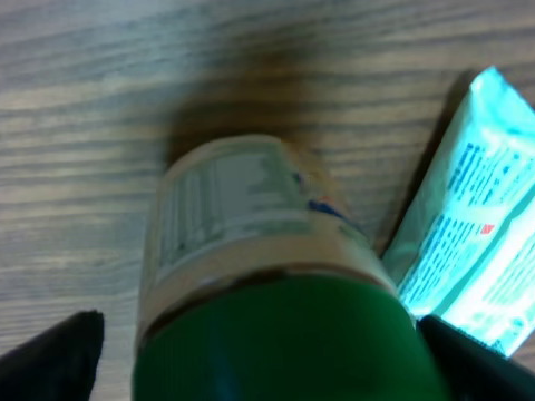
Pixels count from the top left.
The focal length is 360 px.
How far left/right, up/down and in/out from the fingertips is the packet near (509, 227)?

3.5 inches to the right; 0.4 inches up; 1.6 inches forward

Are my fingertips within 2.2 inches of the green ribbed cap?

Yes

